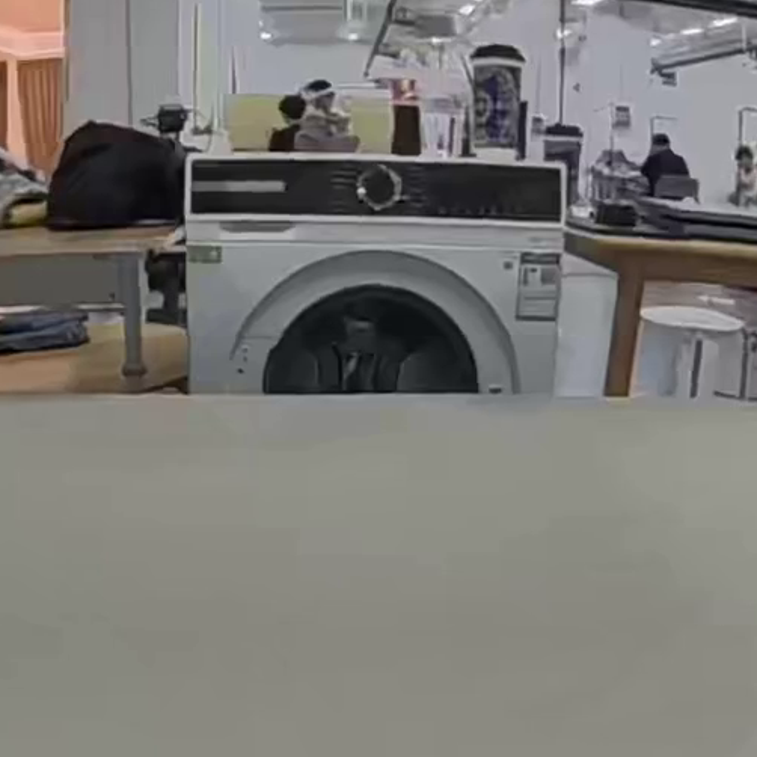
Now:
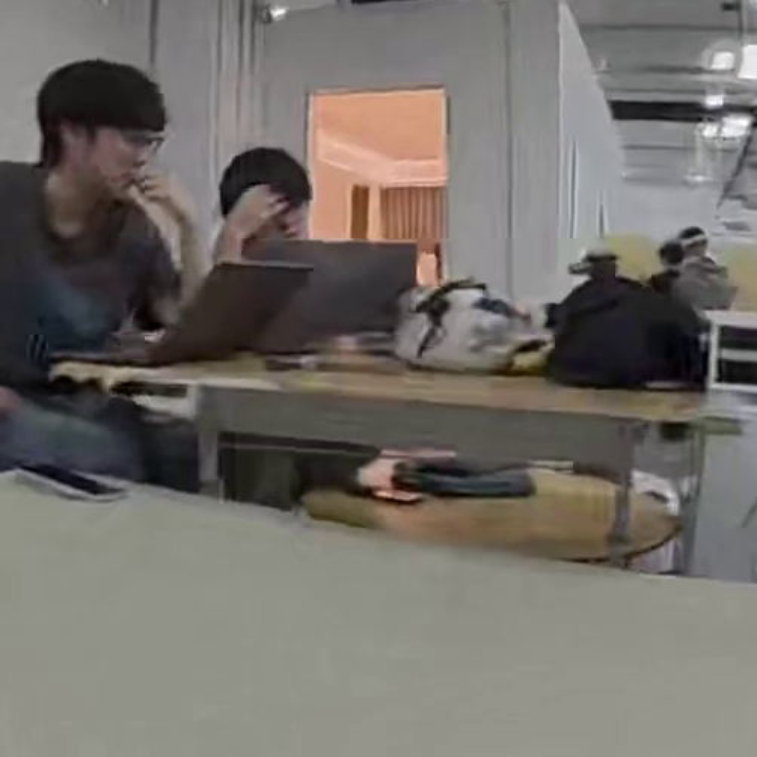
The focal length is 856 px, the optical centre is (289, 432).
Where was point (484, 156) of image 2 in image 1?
[104, 23]
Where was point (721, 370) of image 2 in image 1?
[196, 201]
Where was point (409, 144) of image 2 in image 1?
[32, 15]
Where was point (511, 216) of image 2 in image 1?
[132, 81]
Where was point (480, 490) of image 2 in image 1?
[36, 343]
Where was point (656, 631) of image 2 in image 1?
[69, 440]
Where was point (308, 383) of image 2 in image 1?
out of view
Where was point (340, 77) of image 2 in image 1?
out of view
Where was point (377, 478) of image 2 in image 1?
out of view
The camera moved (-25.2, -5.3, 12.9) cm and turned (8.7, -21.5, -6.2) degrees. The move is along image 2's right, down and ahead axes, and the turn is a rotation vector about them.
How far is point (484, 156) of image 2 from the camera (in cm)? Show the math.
Match in image 1: (104, 23)
Lens distortion: too large to triangulate
Estimated depth ~ 594.0 cm
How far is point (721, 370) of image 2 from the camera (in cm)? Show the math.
Match in image 1: (196, 201)
Lens distortion: too large to triangulate
Estimated depth ~ 113.2 cm
